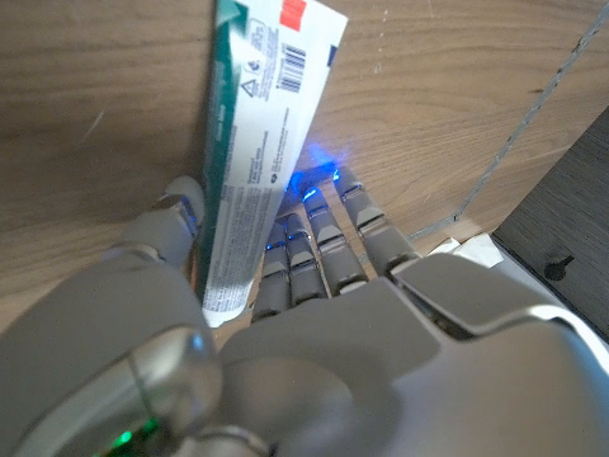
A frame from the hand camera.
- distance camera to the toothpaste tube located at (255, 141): 4.9 in
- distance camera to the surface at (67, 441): 1.7 in
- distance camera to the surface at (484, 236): 19.6 in
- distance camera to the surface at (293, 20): 4.5 in
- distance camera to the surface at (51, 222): 4.7 in
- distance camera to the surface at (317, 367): 2.5 in
